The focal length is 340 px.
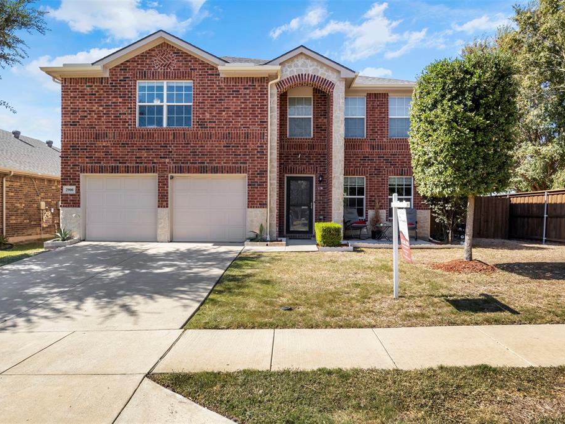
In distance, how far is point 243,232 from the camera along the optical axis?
12.0 meters

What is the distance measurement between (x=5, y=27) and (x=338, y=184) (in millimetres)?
11350

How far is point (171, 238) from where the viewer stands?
473 inches

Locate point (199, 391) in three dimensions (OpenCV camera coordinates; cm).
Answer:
(-72, 154, 295)

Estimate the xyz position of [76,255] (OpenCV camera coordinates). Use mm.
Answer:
(-5751, 1201, 9598)

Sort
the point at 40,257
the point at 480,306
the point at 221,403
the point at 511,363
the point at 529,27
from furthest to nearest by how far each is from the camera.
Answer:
the point at 529,27
the point at 40,257
the point at 480,306
the point at 511,363
the point at 221,403

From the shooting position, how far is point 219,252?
32.7 feet

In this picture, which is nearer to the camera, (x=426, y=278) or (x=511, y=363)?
(x=511, y=363)

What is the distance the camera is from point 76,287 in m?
6.48

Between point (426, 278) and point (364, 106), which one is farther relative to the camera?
point (364, 106)

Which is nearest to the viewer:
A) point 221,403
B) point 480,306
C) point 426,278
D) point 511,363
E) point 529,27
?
point 221,403

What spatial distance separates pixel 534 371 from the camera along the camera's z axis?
325 centimetres

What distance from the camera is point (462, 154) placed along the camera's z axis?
719 cm

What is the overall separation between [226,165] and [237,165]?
15.0 inches

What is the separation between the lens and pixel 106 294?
600 centimetres

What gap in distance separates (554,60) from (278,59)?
1348 centimetres

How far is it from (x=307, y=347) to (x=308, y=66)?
35.3ft

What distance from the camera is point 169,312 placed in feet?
16.7

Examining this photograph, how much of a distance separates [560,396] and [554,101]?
18.6 metres

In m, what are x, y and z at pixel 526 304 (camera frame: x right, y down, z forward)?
(3.82, 1.45, 5.32)

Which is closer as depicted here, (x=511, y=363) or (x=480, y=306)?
(x=511, y=363)

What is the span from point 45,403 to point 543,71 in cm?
2151

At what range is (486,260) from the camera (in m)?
9.11
